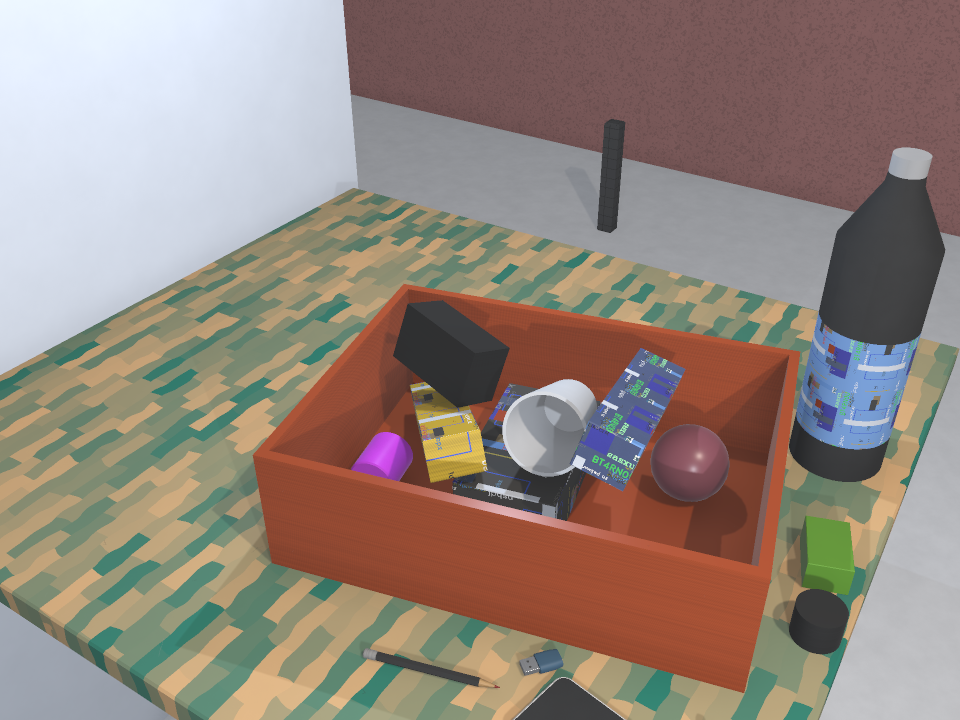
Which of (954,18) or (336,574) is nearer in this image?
(336,574)

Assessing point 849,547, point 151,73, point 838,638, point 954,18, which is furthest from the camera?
point 954,18

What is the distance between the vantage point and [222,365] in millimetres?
1068

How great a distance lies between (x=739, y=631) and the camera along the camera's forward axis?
0.66 meters

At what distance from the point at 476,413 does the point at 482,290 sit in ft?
0.89

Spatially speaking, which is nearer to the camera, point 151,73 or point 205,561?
point 205,561

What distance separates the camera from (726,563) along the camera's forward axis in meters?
0.64

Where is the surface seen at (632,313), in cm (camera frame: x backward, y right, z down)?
(-116.1, 19.0, -5.8)

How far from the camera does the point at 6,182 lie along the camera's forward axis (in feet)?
3.26

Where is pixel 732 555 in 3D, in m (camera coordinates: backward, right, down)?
(-0.809, 0.219, 0.169)

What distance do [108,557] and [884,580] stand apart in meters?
1.42

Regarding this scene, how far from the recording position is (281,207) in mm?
1368

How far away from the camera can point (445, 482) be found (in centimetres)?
89.1

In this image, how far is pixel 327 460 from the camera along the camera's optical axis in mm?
856

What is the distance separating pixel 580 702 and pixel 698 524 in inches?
8.96

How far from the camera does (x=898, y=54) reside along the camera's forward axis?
278.9 centimetres

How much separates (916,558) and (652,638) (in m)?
1.29
